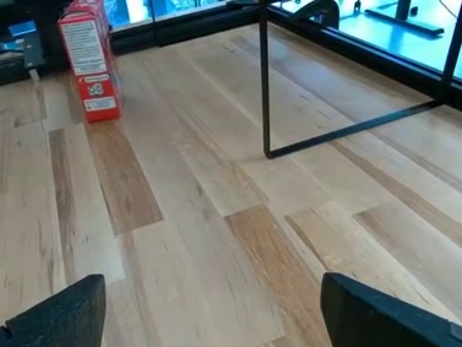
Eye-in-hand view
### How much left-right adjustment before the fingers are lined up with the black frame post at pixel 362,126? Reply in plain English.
For the black frame post at pixel 362,126: 17cm to the right.

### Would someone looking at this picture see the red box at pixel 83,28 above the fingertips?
Yes.

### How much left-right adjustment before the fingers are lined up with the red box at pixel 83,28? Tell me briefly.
For the red box: 12cm to the left.

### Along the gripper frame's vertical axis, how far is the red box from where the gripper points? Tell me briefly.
10cm up.

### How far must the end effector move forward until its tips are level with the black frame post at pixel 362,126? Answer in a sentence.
I'd say 32cm.

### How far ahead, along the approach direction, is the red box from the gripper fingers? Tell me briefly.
Approx. 37cm.

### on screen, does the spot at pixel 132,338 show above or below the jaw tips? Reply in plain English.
In the camera image, the spot at pixel 132,338 is below the jaw tips.

